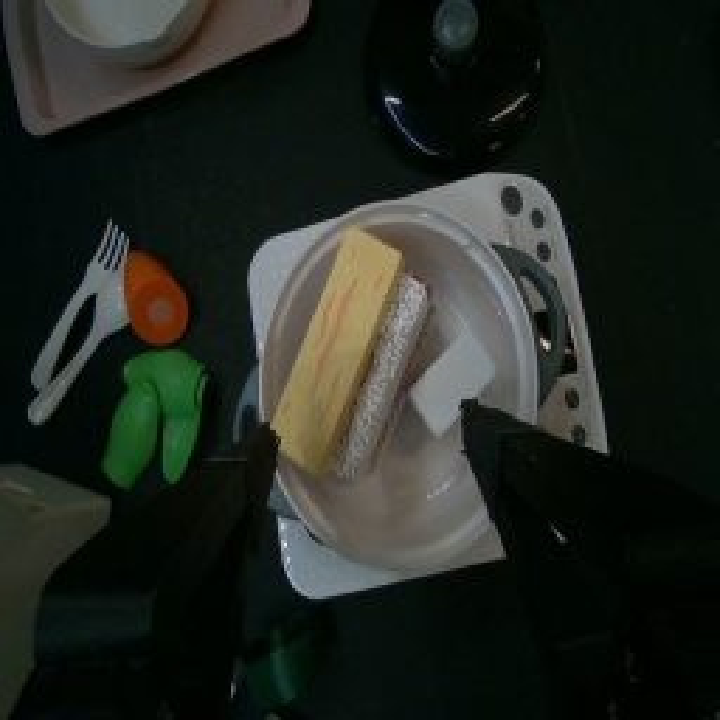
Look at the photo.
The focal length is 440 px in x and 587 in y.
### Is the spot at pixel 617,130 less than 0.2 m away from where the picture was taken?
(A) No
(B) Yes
A

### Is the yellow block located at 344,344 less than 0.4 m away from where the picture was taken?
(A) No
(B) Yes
B

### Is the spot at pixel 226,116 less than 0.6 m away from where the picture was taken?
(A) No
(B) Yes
B

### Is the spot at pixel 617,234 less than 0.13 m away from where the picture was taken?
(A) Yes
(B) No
B

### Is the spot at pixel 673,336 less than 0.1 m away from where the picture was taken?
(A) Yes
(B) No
B

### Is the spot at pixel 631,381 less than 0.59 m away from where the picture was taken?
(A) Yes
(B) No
A

